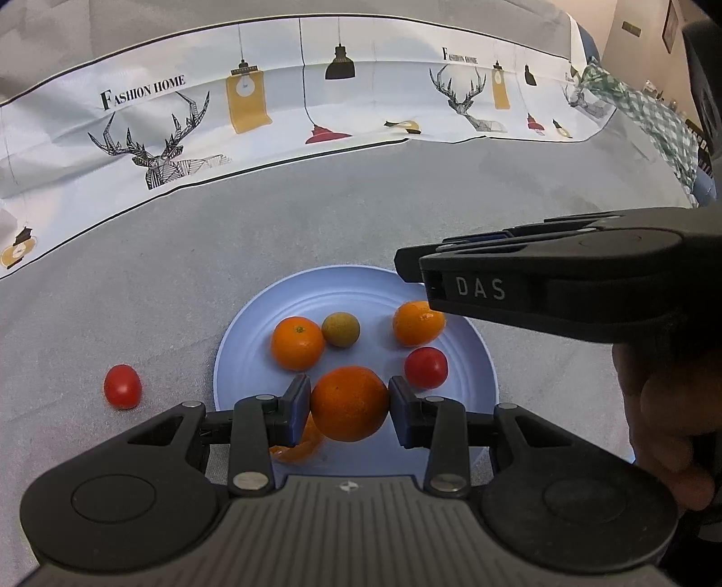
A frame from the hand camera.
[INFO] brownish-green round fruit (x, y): [340, 329]
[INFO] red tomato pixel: [426, 368]
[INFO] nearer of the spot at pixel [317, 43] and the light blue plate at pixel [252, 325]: the light blue plate at pixel [252, 325]
